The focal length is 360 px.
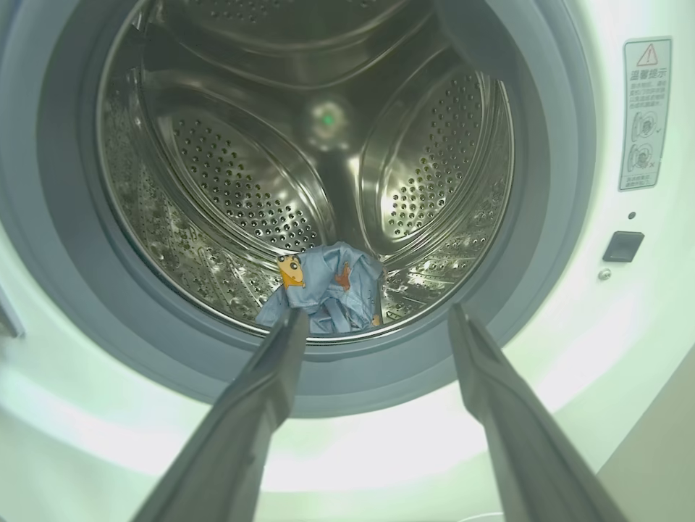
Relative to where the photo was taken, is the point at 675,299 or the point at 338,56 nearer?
the point at 675,299

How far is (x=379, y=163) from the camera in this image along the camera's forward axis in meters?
0.53

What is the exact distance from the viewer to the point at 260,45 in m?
0.42

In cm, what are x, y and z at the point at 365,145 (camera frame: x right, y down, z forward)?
(2.8, -16.6, 51.0)

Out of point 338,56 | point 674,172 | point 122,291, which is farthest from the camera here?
point 338,56

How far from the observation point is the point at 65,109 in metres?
0.20

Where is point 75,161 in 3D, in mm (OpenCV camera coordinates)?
(-161, -59, 222)

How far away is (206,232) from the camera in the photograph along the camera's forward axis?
1.774 ft

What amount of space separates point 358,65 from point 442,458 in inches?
17.68

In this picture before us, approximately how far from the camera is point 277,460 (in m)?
0.32

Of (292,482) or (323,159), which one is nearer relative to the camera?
(292,482)

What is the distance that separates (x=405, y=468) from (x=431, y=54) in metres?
0.47

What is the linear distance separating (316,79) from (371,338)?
0.33 m

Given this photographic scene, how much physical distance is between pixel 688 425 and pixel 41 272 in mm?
906

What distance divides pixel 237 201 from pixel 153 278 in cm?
26.6

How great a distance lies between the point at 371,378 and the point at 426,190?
36.6 cm

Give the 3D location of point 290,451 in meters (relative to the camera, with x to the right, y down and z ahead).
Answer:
(-0.048, 0.164, 0.314)

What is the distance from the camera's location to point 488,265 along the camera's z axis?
10.20 inches

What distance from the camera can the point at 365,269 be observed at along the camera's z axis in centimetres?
40.5

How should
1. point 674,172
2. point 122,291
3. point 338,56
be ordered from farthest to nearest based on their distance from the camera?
point 338,56
point 122,291
point 674,172

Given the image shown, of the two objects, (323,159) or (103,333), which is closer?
(103,333)

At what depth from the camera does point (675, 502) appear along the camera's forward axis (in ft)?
1.50

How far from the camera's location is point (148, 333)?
0.25m
